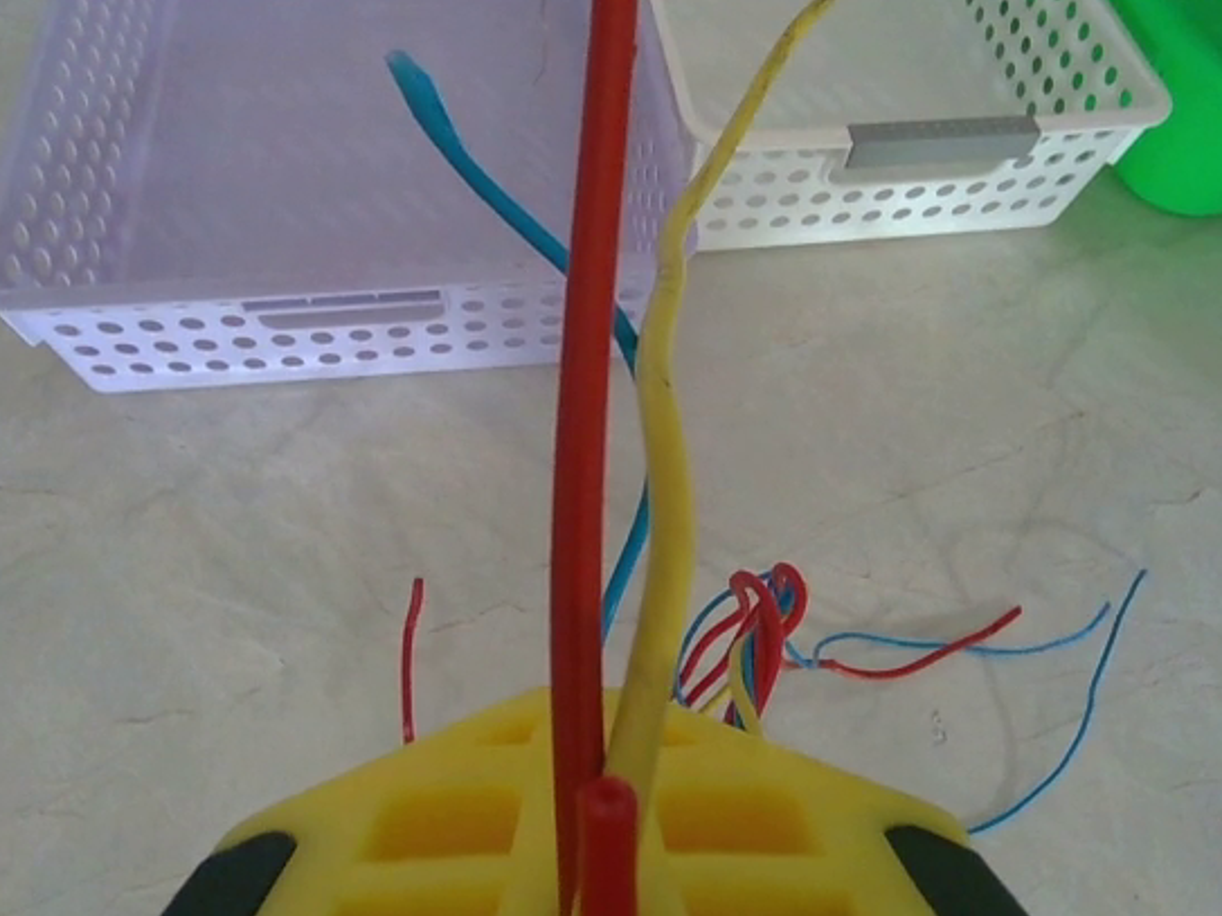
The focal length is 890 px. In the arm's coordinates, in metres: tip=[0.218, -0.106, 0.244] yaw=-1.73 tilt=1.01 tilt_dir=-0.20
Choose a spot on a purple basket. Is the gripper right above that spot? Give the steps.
Purple basket: at (223, 205)
Going straight down, the gripper lands at: (538, 879)
Offset right in the image ~ -0.155 m
Offset up in the image ~ 0.281 m
Image right, in the arm's axes = (cos(yaw), sin(yaw)) = (cos(-1.73), sin(-1.73)) = (-0.159, -0.987)
Image up, in the arm's axes = (-sin(yaw), cos(yaw)) = (0.987, -0.159)
Move = offset right * image right + offset up * image up = -0.155 * (-0.159, -0.987) + 0.281 * (0.987, -0.159) = (0.302, 0.108) m
Target = tip + move = (0.218, -0.106) + (0.302, 0.108) = (0.520, 0.002) m
Distance to move = sqrt(0.302**2 + 0.108**2) = 0.321 m
Lined up (within 0.02 m)? 0.321 >= 0.02, so no
